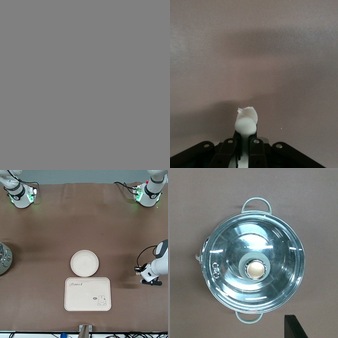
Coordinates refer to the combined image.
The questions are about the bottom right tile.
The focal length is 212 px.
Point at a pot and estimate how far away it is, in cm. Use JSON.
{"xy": [253, 268], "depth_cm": 44.7}
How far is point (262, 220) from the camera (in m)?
0.502
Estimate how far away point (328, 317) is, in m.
0.643
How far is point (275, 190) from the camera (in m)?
0.605
